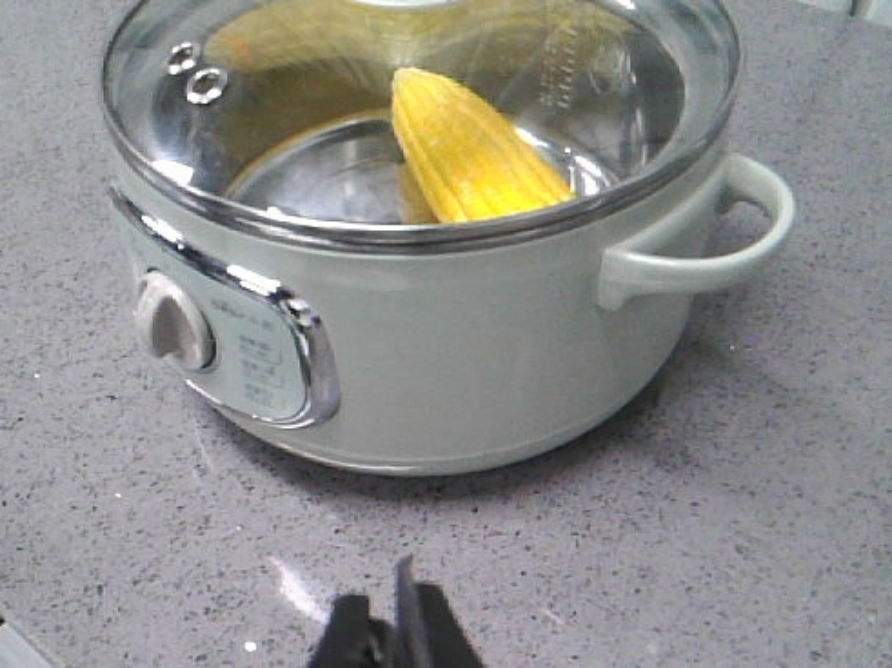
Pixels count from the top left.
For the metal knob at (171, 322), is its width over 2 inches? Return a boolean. false
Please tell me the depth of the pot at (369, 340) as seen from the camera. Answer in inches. 11.6 inches
